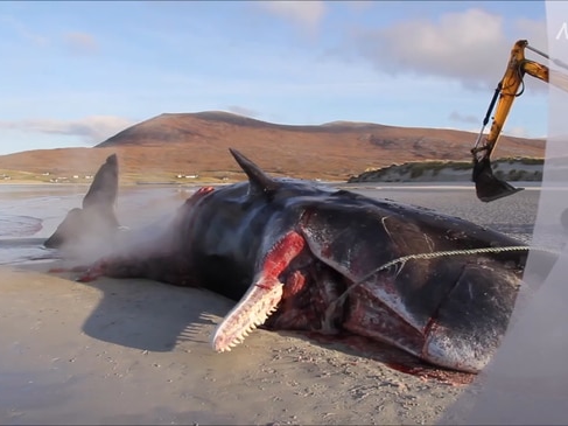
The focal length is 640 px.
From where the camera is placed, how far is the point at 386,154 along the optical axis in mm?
8763

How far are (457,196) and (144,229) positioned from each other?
50.4 ft

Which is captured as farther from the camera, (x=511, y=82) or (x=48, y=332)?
(x=511, y=82)

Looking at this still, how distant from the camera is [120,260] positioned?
18.8ft

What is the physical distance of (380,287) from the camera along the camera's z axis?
12.3ft

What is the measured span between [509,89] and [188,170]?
7.04m

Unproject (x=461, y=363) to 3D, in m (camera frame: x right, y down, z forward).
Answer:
(0.91, 0.77, 3.28)

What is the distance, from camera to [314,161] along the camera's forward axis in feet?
27.3

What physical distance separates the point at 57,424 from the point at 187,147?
131 inches

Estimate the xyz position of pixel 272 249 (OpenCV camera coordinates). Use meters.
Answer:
(-0.07, 0.23, 4.14)

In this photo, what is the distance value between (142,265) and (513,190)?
301 inches

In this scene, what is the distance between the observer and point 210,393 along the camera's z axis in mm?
2945

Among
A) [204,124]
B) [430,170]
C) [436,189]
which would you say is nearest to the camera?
[204,124]

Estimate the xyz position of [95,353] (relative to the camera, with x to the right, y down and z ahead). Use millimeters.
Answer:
(-1006, 745, 3439)

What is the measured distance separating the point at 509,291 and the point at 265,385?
149cm

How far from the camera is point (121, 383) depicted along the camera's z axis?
302cm

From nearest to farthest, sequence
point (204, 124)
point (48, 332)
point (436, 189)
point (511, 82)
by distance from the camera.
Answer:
point (48, 332)
point (204, 124)
point (511, 82)
point (436, 189)

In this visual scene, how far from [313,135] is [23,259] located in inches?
131

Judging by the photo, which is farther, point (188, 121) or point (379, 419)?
point (188, 121)

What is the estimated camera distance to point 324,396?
2954 mm

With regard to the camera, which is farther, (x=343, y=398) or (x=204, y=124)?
(x=204, y=124)

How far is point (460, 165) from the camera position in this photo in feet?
109

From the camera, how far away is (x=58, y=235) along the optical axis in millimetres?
7782
